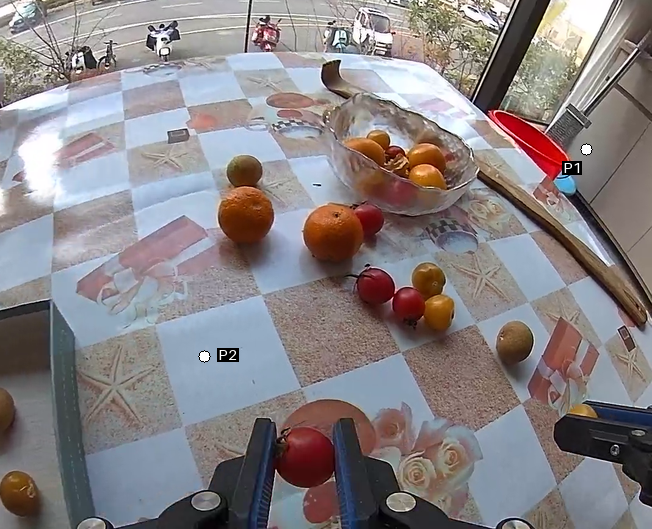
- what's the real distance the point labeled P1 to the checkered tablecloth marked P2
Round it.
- 70 inches.
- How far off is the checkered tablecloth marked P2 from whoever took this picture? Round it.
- 8 inches.
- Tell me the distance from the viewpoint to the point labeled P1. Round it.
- 53 inches.
